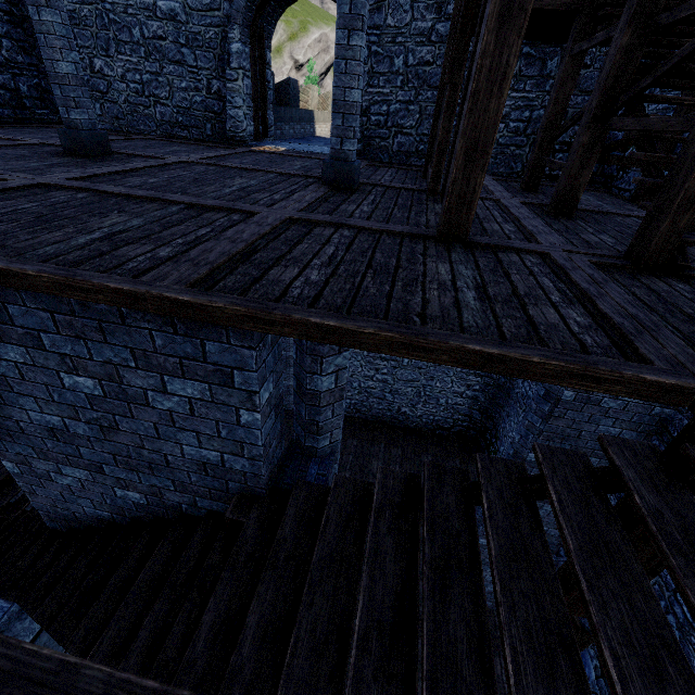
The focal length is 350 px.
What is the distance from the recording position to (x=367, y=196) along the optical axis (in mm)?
5270

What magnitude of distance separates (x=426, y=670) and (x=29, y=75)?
1516 cm

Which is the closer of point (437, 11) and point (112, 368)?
point (112, 368)

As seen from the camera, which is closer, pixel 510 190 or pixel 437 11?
pixel 510 190

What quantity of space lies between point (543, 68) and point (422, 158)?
3163 millimetres

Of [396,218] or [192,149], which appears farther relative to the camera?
[192,149]

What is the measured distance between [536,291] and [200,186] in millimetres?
4480

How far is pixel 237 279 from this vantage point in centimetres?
236

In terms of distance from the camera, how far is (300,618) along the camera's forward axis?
210 centimetres

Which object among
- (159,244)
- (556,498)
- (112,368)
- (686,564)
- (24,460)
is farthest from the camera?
(24,460)

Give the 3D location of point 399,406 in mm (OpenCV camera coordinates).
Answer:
(2144, 2460, 14445)

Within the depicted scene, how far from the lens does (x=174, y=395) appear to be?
8.63 feet

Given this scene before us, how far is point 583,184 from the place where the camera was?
4957mm

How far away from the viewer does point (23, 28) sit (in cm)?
942

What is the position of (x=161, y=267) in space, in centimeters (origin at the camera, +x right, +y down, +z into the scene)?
(-125, -54, 234)

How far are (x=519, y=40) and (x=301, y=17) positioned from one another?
68.8 meters

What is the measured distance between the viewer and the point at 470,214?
3320 mm

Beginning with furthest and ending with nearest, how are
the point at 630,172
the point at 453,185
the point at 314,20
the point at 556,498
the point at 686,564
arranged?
the point at 314,20 → the point at 630,172 → the point at 453,185 → the point at 556,498 → the point at 686,564

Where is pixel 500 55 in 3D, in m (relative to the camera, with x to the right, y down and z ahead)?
(1.18, -2.25, 2.69)

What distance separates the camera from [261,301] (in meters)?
2.06

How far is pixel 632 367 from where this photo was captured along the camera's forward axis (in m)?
1.80

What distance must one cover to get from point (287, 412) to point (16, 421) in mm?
12091

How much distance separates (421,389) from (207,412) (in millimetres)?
11845
